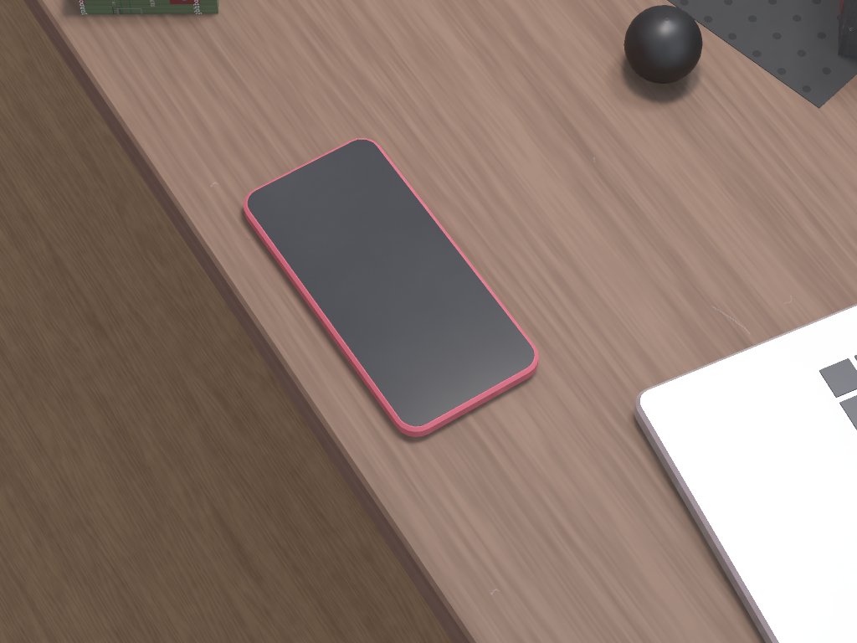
The depth of the spot at pixel (748,52) exceeds that of the spot at pixel (852,642) by 187 millimeters.
The ball seen at (663,43) appears at a camera distance of 1101 millimeters.
The estimated distance from the phone seen at (391,286) to the spot at pixel (377,203) is 49 millimeters.
The camera is separated from the spot at pixel (518,463) by 1015 millimeters.
The z-distance from the camera to the spot at pixel (794,358) is 1032 millimeters.
In the real scene, the ball seen at (663,43) and the spot at pixel (852,642) are separated by 321 millimeters, point to point.
